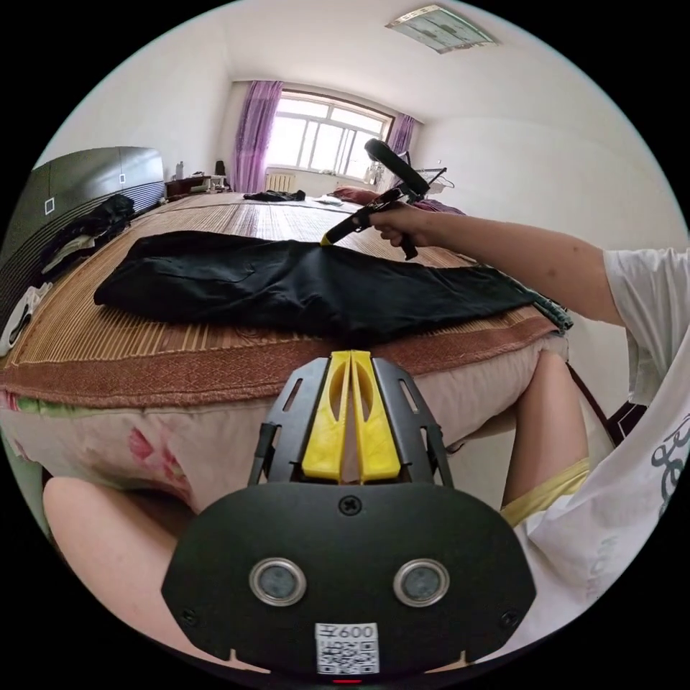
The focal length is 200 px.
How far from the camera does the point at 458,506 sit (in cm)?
4.4

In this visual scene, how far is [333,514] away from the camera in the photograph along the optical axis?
4.5 cm

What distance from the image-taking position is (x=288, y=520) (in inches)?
1.66

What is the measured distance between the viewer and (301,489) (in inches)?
1.98

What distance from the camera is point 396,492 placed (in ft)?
0.16

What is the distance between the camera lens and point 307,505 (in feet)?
0.15

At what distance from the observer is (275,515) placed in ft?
0.14

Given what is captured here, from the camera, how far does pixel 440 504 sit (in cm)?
4.5
